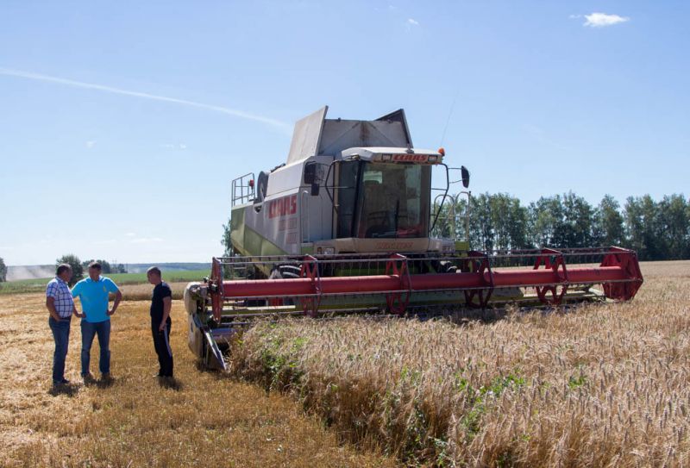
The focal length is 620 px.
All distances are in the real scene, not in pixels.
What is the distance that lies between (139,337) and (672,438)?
31.1ft

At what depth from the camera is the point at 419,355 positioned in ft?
16.5

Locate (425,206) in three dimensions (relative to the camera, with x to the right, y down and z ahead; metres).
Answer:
(1.30, -0.45, 10.00)

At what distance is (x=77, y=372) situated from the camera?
7707 millimetres

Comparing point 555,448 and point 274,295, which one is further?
point 274,295

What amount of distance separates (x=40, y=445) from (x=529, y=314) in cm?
587

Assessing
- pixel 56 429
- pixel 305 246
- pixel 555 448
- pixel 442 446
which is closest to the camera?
pixel 555 448

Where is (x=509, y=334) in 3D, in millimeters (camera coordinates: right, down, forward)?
(1678, 1031, 6320)

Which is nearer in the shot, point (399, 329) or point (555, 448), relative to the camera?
point (555, 448)

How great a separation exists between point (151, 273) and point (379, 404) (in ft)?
13.5

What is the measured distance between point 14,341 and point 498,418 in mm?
9798

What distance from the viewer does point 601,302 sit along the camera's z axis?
9414mm

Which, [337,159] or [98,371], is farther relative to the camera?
[337,159]

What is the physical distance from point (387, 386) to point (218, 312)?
3415 mm

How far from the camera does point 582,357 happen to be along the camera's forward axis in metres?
5.34

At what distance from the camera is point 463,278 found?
8.87m

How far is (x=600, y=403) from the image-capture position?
348 cm

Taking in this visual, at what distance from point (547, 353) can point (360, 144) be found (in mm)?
6186

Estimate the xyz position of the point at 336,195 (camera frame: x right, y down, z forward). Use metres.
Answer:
(-0.13, -0.61, 9.73)

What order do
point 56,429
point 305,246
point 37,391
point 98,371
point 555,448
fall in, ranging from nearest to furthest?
point 555,448 < point 56,429 < point 37,391 < point 98,371 < point 305,246

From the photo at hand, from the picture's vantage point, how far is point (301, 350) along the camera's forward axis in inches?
225

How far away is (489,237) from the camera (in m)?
67.6

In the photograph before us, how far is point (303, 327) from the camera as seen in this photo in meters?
6.62
